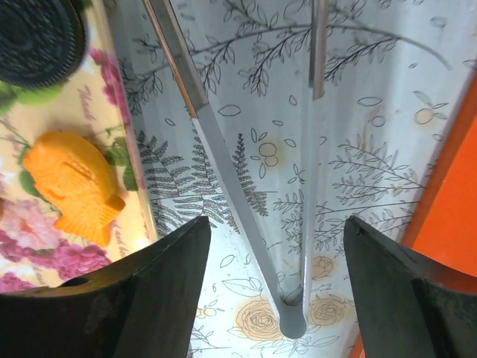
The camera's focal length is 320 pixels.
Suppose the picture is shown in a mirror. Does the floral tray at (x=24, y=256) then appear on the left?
no
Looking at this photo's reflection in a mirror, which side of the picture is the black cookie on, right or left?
right
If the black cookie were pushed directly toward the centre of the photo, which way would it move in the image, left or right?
right
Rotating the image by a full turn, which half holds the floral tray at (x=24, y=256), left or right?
left
